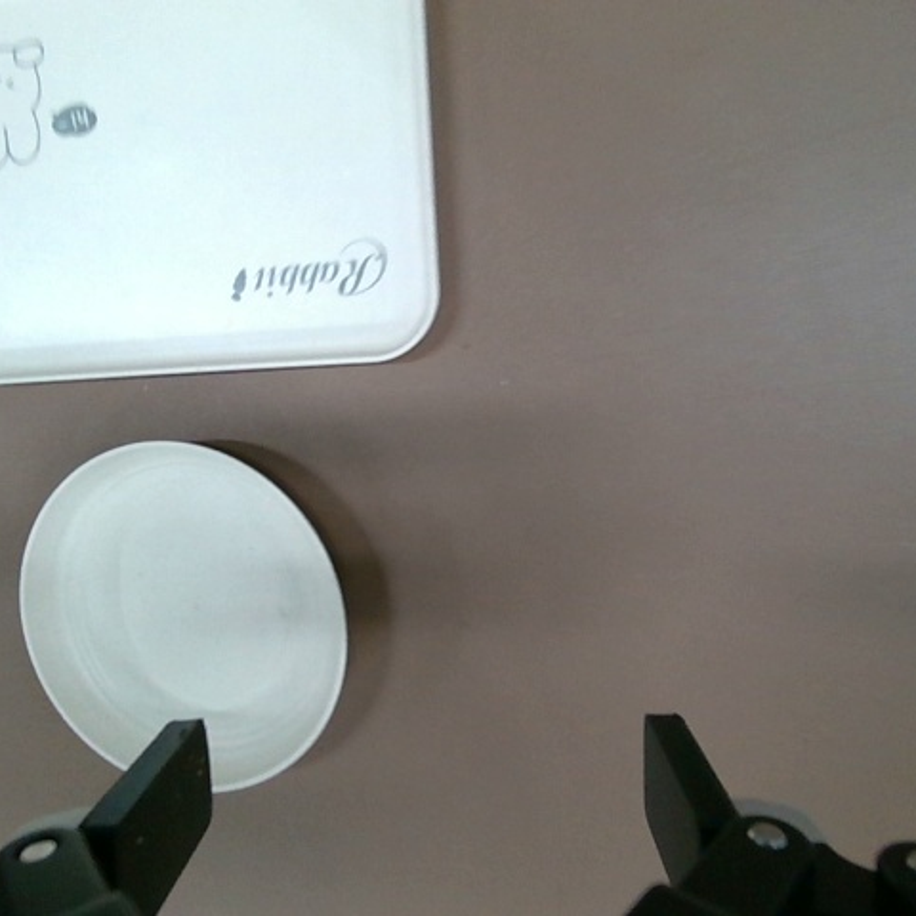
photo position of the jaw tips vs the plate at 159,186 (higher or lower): Lower
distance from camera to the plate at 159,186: 39cm
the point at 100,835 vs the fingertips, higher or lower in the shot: Lower
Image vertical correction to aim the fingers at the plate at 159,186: Up
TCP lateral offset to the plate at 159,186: 16cm left
